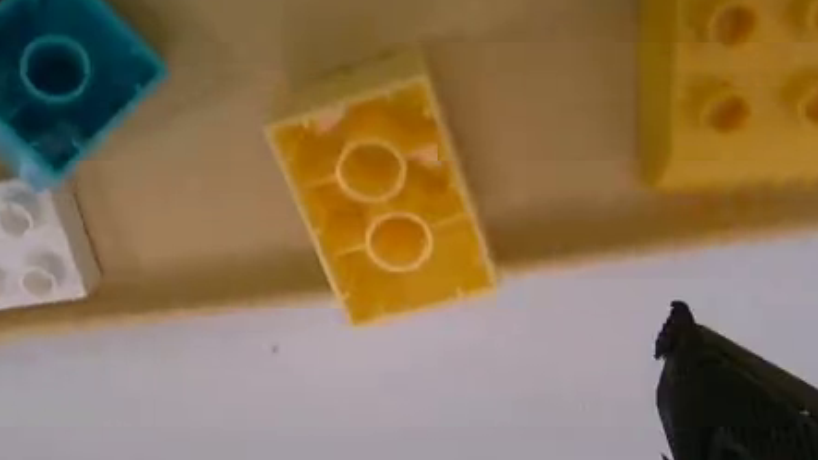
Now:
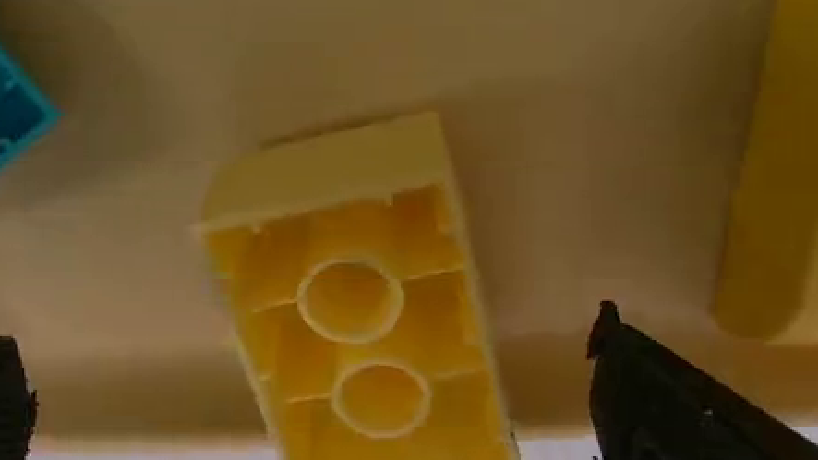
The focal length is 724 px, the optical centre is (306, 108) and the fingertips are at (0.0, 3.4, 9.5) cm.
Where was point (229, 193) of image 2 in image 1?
[286, 106]
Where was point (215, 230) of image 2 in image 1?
[279, 127]
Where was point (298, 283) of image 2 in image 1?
[336, 161]
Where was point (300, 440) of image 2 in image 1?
[345, 274]
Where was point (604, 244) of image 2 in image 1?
[550, 126]
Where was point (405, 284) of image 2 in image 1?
[407, 158]
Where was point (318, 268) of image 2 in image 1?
[349, 149]
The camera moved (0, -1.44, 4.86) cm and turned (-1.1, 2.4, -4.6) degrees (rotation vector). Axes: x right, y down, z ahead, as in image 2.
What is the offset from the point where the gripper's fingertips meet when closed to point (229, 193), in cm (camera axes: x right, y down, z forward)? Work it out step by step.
In image 1: (286, 106)
Lens distortion: small
With the camera's turn undone = (286, 106) rotated by (1.1, -2.4, 4.6) degrees = (256, 89)
Parallax in y = 89 - 193 = -104 px
Pixels from centre = 89 - 108 = -19 px
Depth = (focal length * move down - pixels from centre * move ahead) / parallax = (724 * (-1.44) - (-19) * 4.86) / (-104) = (-1042.56 - (-92.34)) / (-104) = -950.22 / (-104) = 9.1 cm
Right of the camera = (x - centre x) * depth / focal length = (229 - 306) * 9.1 / 724 = -1.0 cm
Down from the camera = (y - centre y) * depth / focal length = (193 - 108) * 9.1 / 724 = 1.1 cm
Offset = (right, down, depth) - fingertips = (-1.0, 1.1, 9.1) - (0.0, 3.4, 9.5) = (-1.0, -2.3, -0.4) cm
Would the fingertips close on that exact spot? no
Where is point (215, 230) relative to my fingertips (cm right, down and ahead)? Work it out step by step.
In image 1: (279, 127)
Lens distortion: small
With the camera's turn undone = (279, 127) rotated by (1.1, -2.4, 4.6) degrees = (248, 110)
Parallax in y = 110 - 230 = -120 px
Pixels from centre = 110 - 108 = 2 px
Depth = (focal length * move down - pixels from centre * move ahead) / parallax = (724 * (-1.44) - 2 * 4.86) / (-120) = (-1042.56 - 9.72) / (-120) = -1052.28 / (-120) = 8.8 cm
Right of the camera = (x - centre x) * depth / focal length = (215 - 306) * 8.8 / 724 = -1.1 cm
Down from the camera = (y - centre y) * depth / focal length = (230 - 108) * 8.8 / 724 = 1.5 cm
Offset = (right, down, depth) - fingertips = (-1.1, 1.5, 8.8) - (0.0, 3.4, 9.5) = (-1.1, -1.9, -0.7) cm
Would the fingertips close on that exact spot? no
